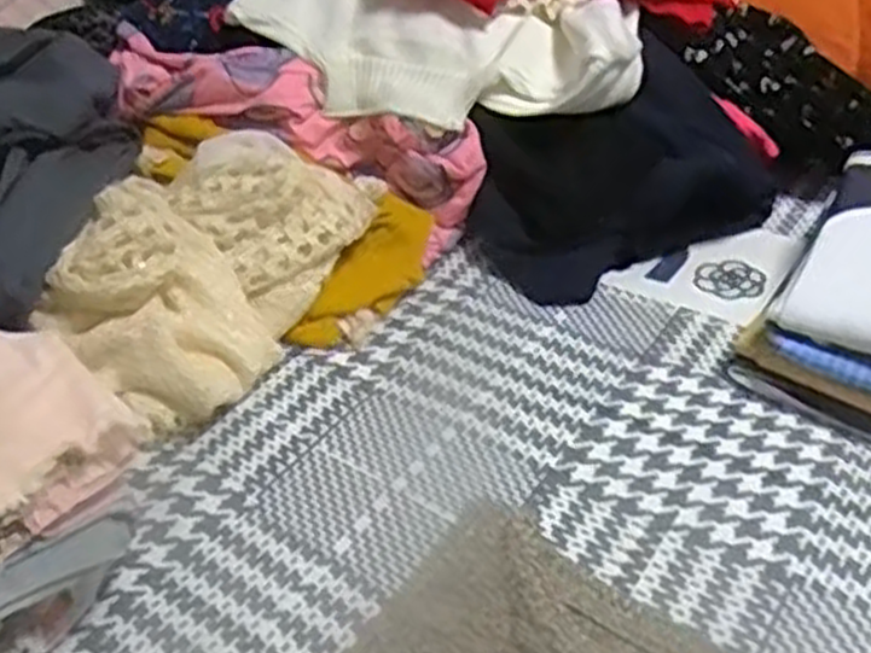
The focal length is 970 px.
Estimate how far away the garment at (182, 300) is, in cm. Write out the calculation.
Edges: (279, 141), (112, 391)
Physical span ≈ 24.2 cm
Span in pixels = √((279 - 112)² + (391 - 141)²) = 301 px
Depth = focal length · physical span / span in pixels = 970 · 24.2 / 301 = 78.0 cm
